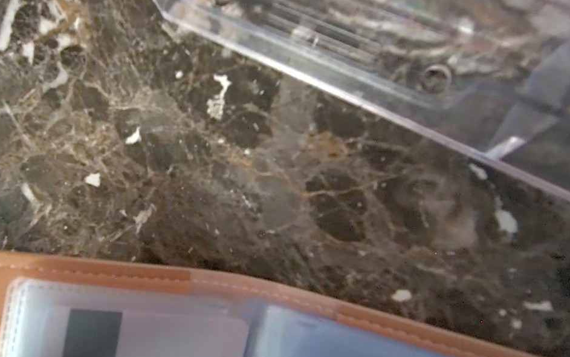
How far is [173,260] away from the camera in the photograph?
0.125 meters

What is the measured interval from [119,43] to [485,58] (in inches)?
4.08

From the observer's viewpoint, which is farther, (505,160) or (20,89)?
(20,89)

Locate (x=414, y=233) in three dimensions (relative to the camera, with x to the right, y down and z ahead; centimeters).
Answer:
(3.2, 1.4, 11.6)

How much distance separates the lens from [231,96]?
12.4 cm

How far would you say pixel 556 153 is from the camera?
0.112 metres

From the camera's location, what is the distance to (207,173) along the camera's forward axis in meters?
0.125

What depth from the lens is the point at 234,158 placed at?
0.405 ft

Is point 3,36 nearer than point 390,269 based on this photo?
No

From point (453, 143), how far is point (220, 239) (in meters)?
0.066

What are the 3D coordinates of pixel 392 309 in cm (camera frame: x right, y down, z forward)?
(2.7, 3.3, 11.6)

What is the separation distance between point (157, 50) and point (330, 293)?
0.087 metres

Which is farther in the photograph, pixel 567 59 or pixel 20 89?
pixel 20 89

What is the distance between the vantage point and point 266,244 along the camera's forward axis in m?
0.121

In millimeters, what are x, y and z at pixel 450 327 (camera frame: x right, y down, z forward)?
(41, 36, 114)

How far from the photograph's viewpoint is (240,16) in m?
0.124

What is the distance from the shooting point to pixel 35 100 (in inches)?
5.28

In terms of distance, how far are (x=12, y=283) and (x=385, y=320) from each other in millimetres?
93

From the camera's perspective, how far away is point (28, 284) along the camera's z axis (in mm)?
78

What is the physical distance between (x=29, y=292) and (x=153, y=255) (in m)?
0.051

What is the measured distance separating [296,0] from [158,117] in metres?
0.052
